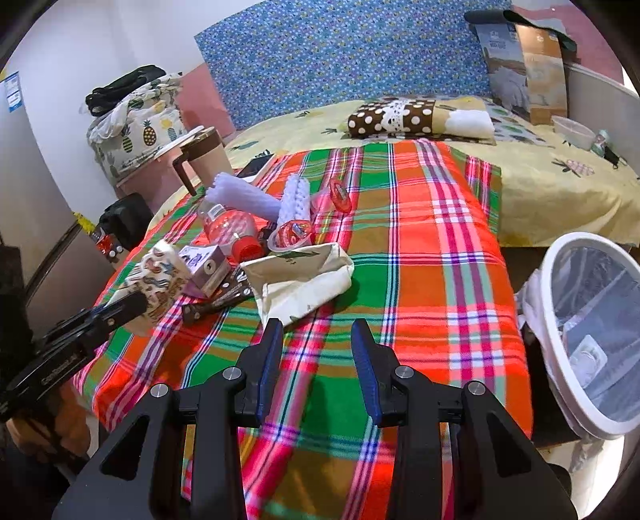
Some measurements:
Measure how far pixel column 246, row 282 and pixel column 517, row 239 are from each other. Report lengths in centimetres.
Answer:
Around 63.1 centimetres
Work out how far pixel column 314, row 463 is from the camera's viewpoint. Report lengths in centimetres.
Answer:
Around 11.7 centimetres
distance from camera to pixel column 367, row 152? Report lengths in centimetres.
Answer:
Around 38.5 centimetres
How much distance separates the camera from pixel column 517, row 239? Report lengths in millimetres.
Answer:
Around 465 millimetres
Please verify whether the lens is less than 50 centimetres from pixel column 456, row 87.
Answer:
Nope
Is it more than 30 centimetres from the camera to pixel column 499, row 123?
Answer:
Yep
